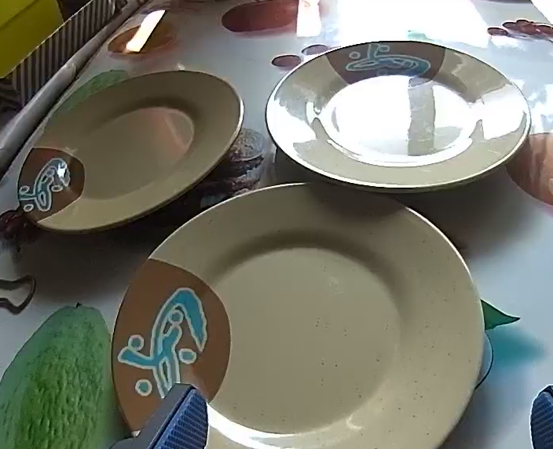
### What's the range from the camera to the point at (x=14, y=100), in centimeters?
38.7cm

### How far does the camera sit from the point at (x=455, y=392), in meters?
0.151m

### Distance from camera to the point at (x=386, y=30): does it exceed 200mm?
Yes

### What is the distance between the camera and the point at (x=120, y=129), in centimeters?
30.7cm

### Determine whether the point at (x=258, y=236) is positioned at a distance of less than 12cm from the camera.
No

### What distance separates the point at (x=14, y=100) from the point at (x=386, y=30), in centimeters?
33.0cm

